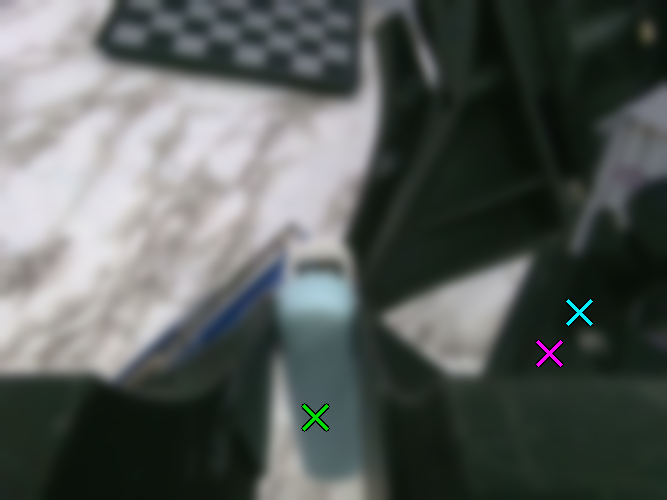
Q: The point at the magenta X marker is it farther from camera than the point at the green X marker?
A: Yes.
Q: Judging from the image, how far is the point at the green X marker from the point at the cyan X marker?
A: 0.374 m.
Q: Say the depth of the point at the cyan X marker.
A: 0.421 m.
